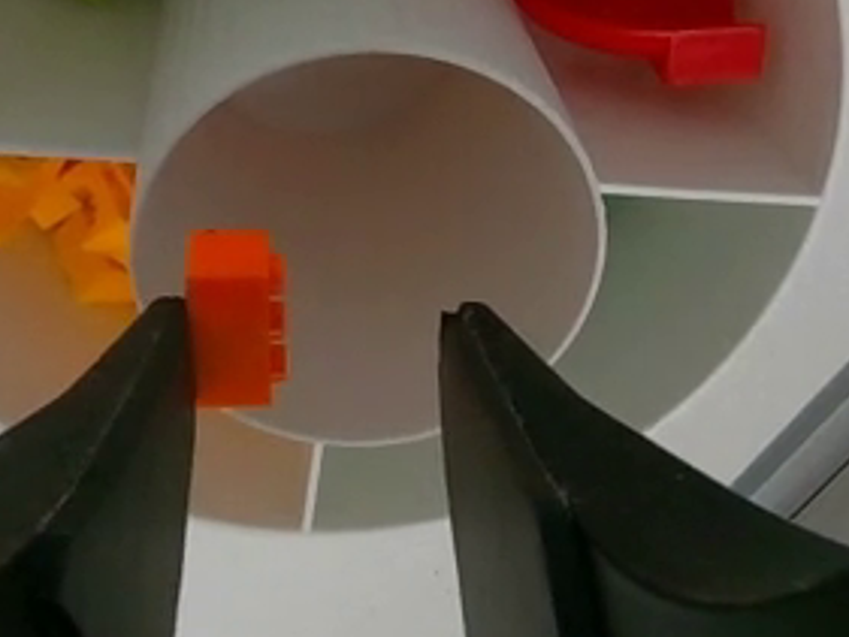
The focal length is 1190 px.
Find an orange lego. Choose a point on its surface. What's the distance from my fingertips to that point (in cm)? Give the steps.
Where the fingertips would meet: at (316, 320), depth ≈ 14.9 cm
Orange lego: at (234, 285), depth ≈ 13.9 cm
Forward = object depth − fingertip depth = 13.9 − 14.9 = -1.0 cm
Right of the fingertips ≈ -0.9 cm
Down from the fingertips ≈ -0.5 cm
Straight-line distance = √(forward² + right² + down²) = √((-1.0)² + (-0.9)² + (-0.5)²) = 1.4 cm
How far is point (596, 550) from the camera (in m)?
0.070
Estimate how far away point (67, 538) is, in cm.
7.4
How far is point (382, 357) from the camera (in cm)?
18.4
